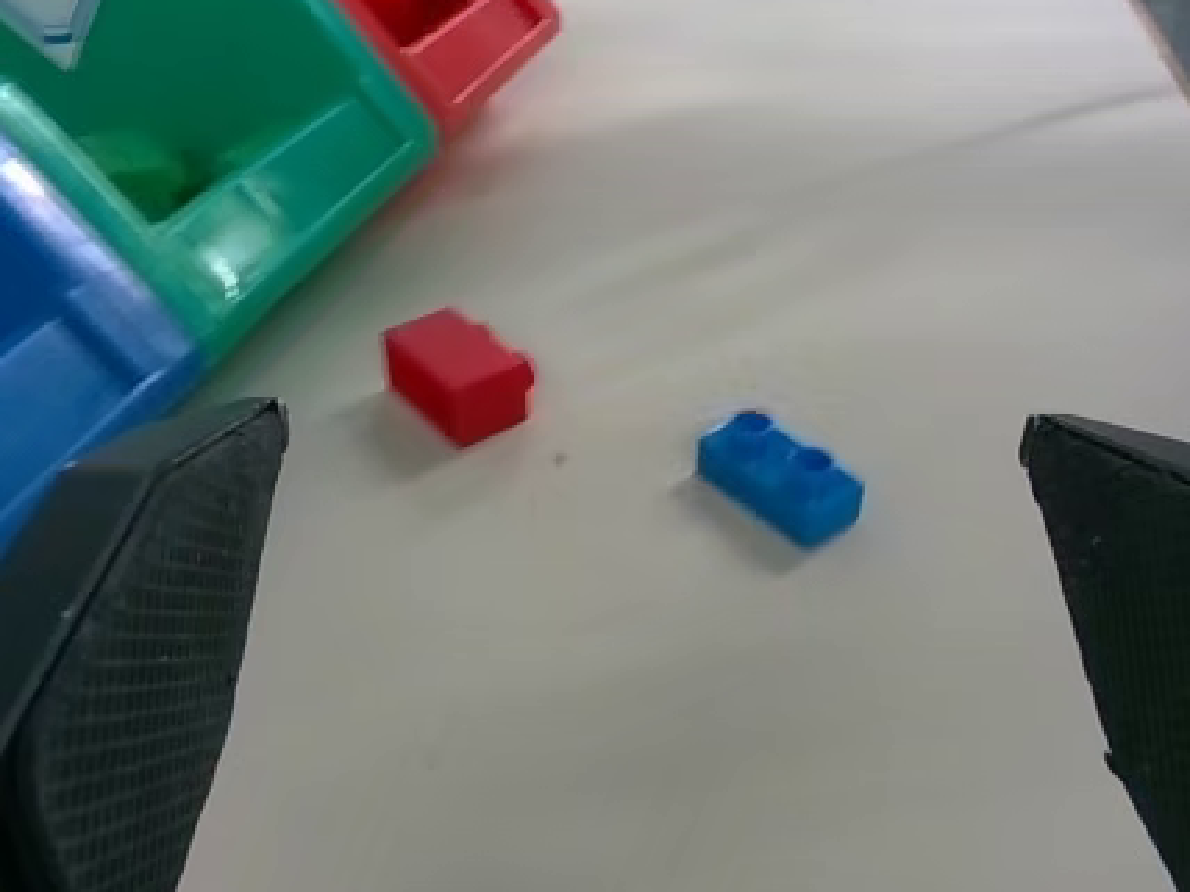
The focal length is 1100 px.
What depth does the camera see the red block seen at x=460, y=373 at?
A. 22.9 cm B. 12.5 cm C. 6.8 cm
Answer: A. 22.9 cm
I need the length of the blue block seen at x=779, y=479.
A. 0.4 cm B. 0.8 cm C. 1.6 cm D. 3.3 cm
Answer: D. 3.3 cm
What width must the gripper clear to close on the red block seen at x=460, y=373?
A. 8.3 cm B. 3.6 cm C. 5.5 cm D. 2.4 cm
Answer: D. 2.4 cm
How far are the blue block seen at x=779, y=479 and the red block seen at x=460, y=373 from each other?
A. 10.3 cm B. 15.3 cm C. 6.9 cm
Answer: C. 6.9 cm
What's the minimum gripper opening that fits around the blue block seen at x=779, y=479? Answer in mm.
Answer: 16 mm
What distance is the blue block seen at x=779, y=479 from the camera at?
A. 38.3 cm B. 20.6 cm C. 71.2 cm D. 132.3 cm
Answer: B. 20.6 cm
